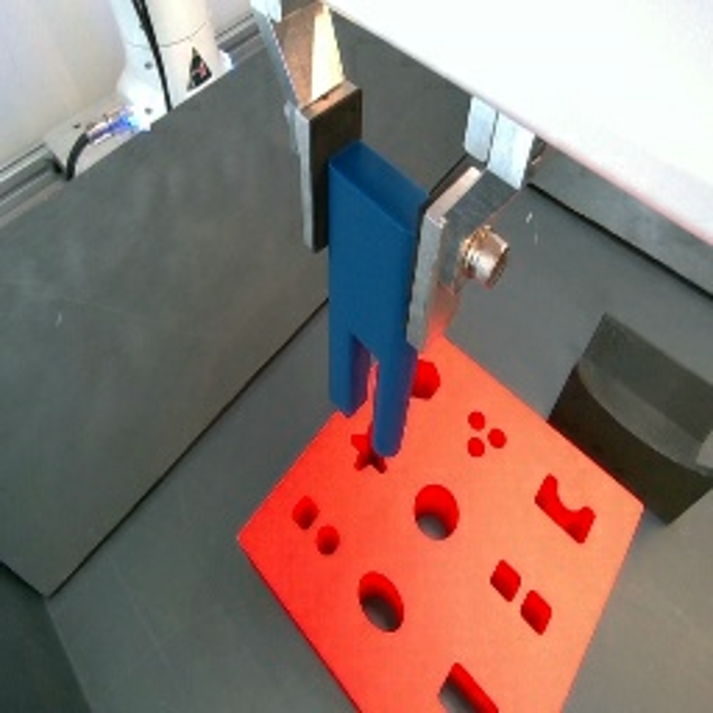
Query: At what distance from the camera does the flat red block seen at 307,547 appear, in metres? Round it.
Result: 0.34 m
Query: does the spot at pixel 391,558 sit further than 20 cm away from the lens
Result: yes
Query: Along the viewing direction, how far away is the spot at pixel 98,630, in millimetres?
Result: 364 mm
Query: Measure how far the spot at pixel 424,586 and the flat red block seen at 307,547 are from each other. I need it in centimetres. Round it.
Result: 9 cm
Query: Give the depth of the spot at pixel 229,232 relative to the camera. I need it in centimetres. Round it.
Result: 45 cm
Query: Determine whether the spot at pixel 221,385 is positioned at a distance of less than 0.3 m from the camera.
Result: no
